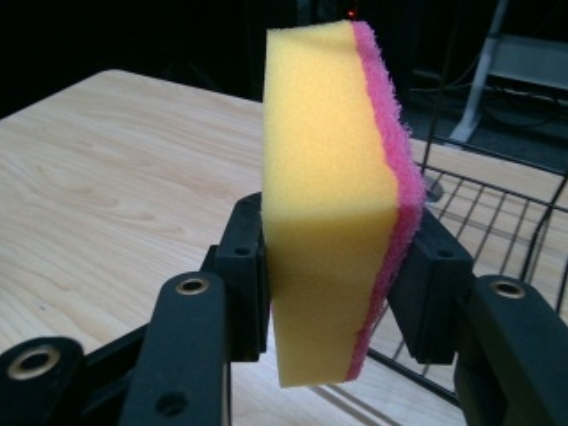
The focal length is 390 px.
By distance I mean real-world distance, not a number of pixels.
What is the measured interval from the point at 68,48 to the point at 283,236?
128.1 cm

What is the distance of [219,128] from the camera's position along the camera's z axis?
484 millimetres

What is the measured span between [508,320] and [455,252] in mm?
17

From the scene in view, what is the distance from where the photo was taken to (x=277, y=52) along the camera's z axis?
0.100m

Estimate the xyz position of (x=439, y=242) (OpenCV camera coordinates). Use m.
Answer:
(0.032, 0.006, 0.079)

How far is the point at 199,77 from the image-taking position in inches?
61.42

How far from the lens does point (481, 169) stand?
0.387m

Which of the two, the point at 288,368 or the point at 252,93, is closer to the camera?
the point at 288,368

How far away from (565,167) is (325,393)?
1565 millimetres

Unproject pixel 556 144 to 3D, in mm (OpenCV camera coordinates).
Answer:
(1088, -273, 1496)

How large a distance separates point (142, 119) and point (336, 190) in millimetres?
500

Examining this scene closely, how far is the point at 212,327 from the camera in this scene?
61 mm

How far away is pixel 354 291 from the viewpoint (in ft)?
0.288

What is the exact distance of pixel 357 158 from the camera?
0.251 feet

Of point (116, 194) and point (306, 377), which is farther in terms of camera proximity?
point (116, 194)

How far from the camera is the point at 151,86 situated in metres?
0.591

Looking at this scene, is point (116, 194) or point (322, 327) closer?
point (322, 327)

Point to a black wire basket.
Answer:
(512,217)
